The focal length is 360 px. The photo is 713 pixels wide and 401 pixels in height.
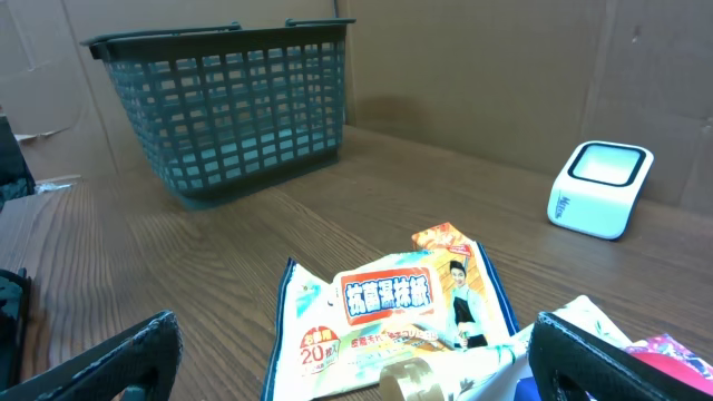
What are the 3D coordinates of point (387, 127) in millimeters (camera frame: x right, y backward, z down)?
(91, -977, -192)

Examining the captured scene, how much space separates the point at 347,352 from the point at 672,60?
1.804ft

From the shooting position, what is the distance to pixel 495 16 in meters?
0.643

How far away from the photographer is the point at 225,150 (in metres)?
0.597

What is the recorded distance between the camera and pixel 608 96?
21.10 inches

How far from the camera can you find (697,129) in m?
0.467

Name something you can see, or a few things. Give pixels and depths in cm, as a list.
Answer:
- wipes packet (390, 312): 30.8 cm

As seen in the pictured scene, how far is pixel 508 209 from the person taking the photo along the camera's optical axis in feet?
1.755

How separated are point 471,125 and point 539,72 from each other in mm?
171

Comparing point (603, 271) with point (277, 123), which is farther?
point (277, 123)

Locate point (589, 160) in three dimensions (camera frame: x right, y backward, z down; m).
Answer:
(0.316, -0.479, -0.051)

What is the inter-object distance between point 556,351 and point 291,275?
0.292 metres

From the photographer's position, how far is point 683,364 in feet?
0.721

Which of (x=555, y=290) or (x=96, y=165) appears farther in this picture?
(x=96, y=165)

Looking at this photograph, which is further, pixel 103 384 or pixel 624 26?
pixel 624 26

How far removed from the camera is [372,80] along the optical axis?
0.974 meters

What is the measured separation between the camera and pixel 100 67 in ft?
2.537

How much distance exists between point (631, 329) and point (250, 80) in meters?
0.577
